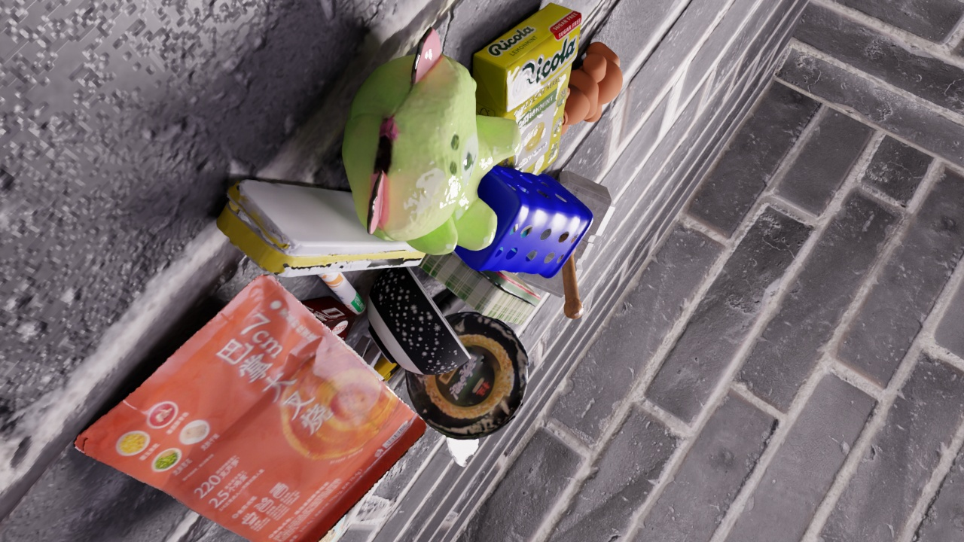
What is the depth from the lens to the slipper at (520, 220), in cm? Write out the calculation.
Opposite edges: (517, 170), (519, 273)
Actual span across the view ≈ 13.4 cm
Span in pixels = √((519 − 517)² + (273 − 170)²) = 103 px
Focal length ≈ 690 px
Depth = focal length × actual span ÷ span in pixels = 690 × 13.4 ÷ 103 = 89.8 cm
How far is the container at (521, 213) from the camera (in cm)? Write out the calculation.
Opposite edges: (477, 189), (588, 230)
Actual span across the view ≈ 11.1 cm
Span in pixels = √((588 − 477)² + (230 − 189)²) = 118 px
Depth = focal length × actual span ÷ span in pixels = 690 × 11.1 ÷ 118 = 64.9 cm
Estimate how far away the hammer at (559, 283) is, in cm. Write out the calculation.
Opposite edges: (594, 182), (550, 294)
Actual span across the view ≈ 15.8 cm
Span in pixels = √((594 − 550)² + (294 − 182)²) = 120 px
Depth = focal length × actual span ÷ span in pixels = 690 × 15.8 ÷ 120 = 90.8 cm
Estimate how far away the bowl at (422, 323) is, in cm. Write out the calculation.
Opposite edges: (380, 272), (450, 371)
Actual span across the view ≈ 11.8 cm
Span in pixels = √((450 − 380)² + (371 − 272)²) = 121 px
Depth = focal length × actual span ÷ span in pixels = 690 × 11.8 ÷ 121 = 67.3 cm
